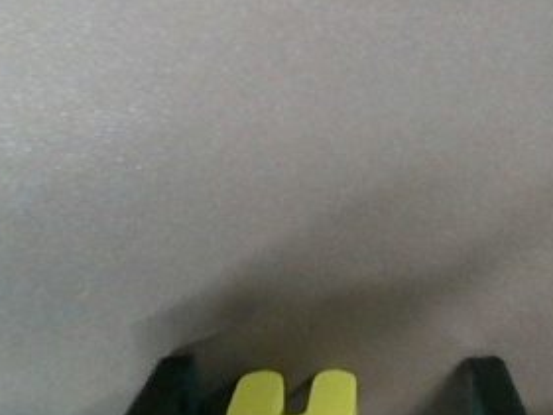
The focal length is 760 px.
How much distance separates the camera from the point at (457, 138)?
Around 144 mm.

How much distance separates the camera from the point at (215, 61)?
Around 148 mm.

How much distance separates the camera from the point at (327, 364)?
Around 161 mm.

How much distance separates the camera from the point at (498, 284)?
Around 151 mm.

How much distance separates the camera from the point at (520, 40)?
Around 137 mm.

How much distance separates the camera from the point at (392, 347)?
Around 158 mm.

